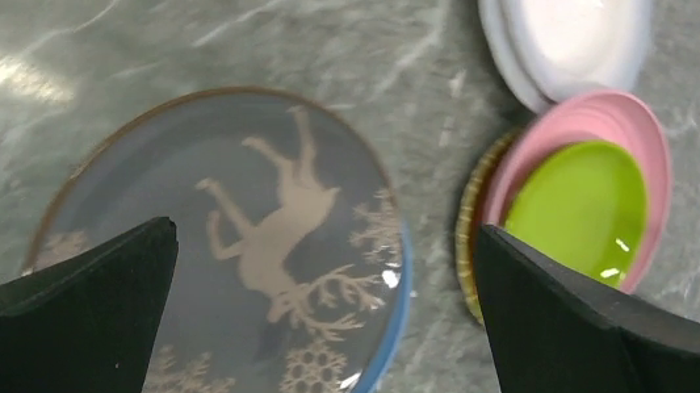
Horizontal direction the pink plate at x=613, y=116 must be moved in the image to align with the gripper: left.
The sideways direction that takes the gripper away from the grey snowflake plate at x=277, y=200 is right.
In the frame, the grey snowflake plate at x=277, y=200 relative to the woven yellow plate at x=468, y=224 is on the left.
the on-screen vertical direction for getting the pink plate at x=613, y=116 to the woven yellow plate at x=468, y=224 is down
